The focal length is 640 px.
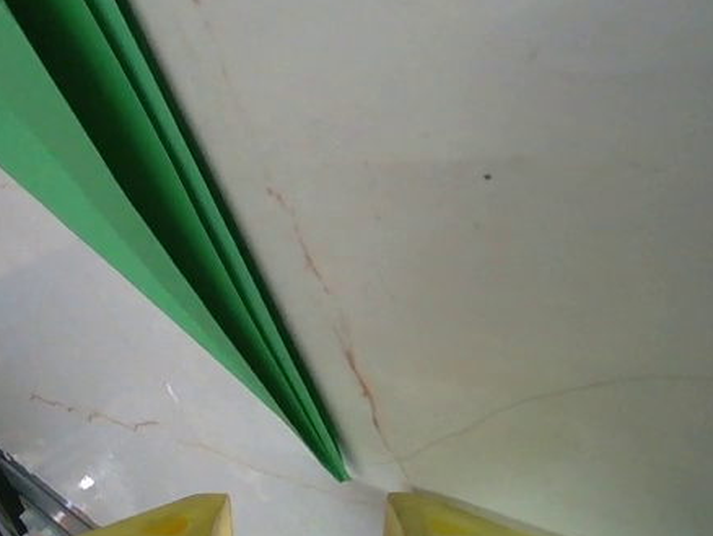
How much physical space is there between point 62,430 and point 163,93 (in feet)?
0.540

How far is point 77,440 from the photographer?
0.203 metres

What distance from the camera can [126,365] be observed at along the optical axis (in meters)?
0.142

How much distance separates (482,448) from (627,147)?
0.042 m

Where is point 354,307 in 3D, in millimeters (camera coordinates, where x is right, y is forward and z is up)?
(0, 82, -5)

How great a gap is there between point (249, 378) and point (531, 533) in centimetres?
4.7

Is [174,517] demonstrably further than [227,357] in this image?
No

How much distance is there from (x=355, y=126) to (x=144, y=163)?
0.038 meters

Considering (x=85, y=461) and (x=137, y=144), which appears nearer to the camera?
(x=137, y=144)

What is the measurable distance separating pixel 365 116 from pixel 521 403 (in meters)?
0.036

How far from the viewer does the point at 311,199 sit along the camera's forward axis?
3.05 inches

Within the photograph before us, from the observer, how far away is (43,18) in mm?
89

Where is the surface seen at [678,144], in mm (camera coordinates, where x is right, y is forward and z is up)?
(24, 50, 9)

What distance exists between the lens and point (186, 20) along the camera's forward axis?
7.6 centimetres

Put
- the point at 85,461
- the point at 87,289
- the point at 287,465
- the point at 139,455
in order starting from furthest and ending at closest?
the point at 85,461
the point at 139,455
the point at 87,289
the point at 287,465

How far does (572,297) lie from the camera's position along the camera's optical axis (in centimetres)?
6.2

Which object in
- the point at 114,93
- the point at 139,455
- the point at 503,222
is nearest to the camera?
the point at 503,222

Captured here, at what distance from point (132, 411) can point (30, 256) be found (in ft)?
0.149

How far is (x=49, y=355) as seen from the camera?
177 millimetres

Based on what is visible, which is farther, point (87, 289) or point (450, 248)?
point (87, 289)

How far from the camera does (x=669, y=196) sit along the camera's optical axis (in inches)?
2.06

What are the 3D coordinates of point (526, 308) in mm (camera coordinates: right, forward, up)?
(17, 66, -4)

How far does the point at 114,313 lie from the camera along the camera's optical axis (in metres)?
0.132
